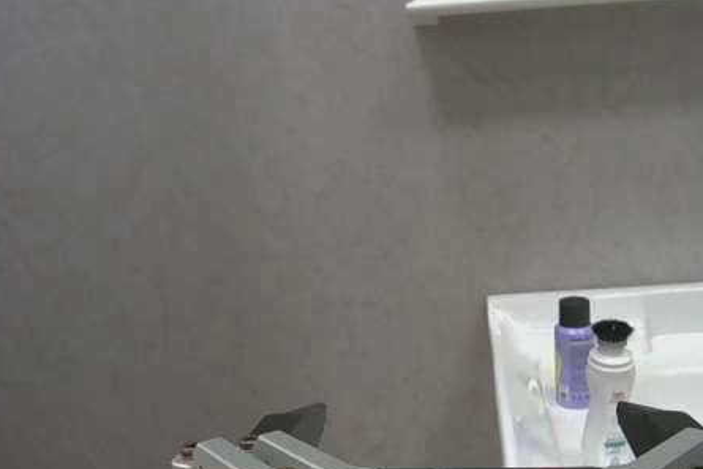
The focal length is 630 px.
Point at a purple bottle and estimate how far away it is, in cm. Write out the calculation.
Position in the image: (572, 333)
Opposite edges: (575, 297), (575, 408)
Span in the image = 408 − 297 = 111 px
Actual span ≈ 12.7 cm
Depth = focal length × actual span / span in the image = 630 × 12.7 / 111 = 72.1 cm
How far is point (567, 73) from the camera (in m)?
0.800
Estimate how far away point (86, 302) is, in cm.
91.1
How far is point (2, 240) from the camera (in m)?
0.887
